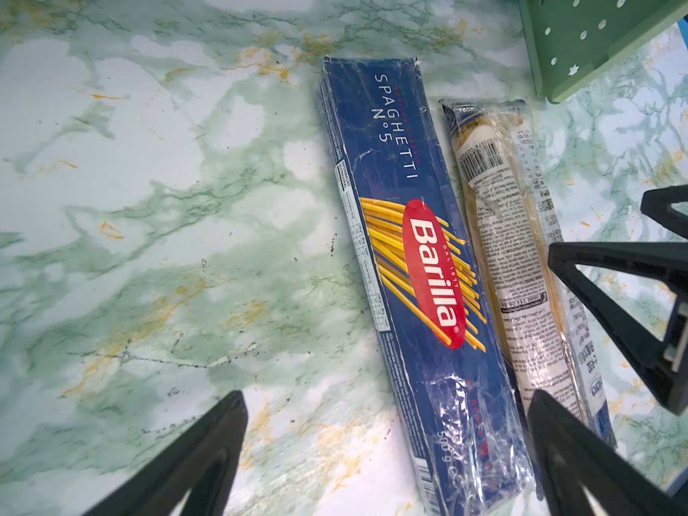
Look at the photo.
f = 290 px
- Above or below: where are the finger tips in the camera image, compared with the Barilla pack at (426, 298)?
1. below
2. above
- 1
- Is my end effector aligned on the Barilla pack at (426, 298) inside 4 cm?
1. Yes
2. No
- 1
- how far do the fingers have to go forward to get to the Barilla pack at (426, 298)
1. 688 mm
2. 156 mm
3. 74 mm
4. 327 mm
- 3
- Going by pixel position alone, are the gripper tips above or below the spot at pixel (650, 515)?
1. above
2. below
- 1
